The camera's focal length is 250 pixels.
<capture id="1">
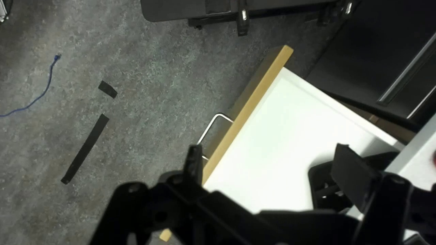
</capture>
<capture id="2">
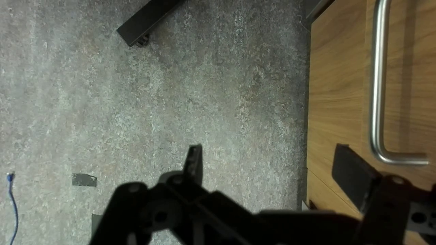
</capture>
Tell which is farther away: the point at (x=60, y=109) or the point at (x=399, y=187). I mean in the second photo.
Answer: The point at (x=60, y=109) is further.
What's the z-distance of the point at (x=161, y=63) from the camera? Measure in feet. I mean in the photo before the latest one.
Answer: That's 4.2 ft.
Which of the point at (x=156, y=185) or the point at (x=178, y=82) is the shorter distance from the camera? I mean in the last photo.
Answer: Looks like the point at (x=156, y=185).
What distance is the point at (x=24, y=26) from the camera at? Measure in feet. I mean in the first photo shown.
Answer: Roughly 4.1 ft from the viewpoint.
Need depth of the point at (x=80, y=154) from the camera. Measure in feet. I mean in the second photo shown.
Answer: Somewhere near 3.2 ft.
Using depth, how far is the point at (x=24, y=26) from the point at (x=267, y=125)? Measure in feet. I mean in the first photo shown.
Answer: approx 4.5 ft
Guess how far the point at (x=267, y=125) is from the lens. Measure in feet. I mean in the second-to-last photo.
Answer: About 1.8 ft.
